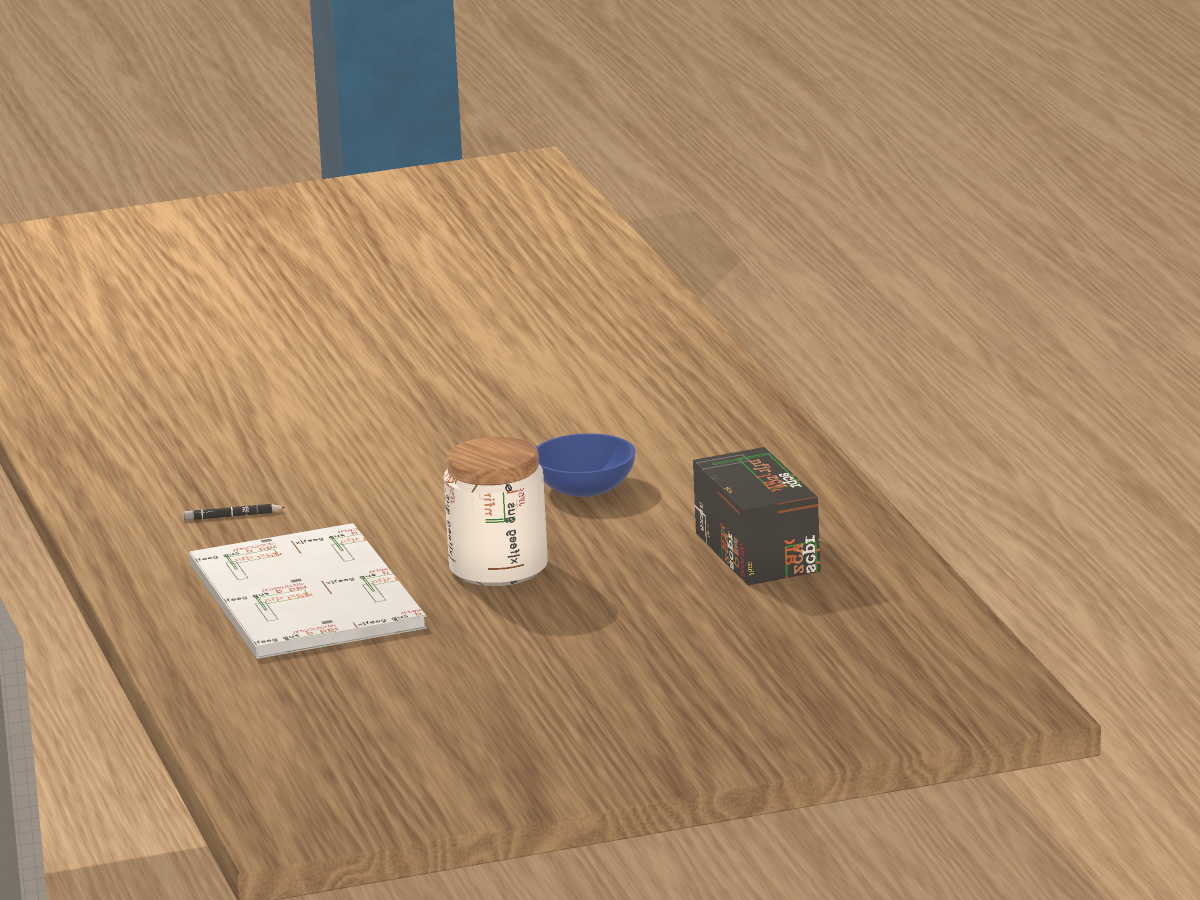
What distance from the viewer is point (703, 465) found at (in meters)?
4.878

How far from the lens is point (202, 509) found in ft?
16.487

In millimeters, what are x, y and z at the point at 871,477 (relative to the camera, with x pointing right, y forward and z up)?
(352, 7053, -36)

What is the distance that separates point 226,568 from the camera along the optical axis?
191.53 inches

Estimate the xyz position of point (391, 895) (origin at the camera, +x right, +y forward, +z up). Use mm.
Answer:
(-230, 6007, -492)

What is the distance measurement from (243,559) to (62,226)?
3.194 ft

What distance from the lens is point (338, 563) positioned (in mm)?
4864

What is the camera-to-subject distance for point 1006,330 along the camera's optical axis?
751.9 cm

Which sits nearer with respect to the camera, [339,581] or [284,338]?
[339,581]

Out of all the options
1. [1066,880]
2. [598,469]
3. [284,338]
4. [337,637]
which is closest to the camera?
[337,637]

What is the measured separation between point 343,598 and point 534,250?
91.6 centimetres

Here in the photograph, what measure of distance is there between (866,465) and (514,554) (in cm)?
231.4

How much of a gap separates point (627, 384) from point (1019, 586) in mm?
1540

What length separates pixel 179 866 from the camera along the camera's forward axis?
6.097 m

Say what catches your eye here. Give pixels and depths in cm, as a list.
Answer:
- bowl (585, 463): 505.9 cm
- book (306, 590): 481.1 cm

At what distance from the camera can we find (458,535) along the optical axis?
15.822 ft

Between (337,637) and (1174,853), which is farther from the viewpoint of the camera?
(1174,853)

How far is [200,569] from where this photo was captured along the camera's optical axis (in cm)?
487.0
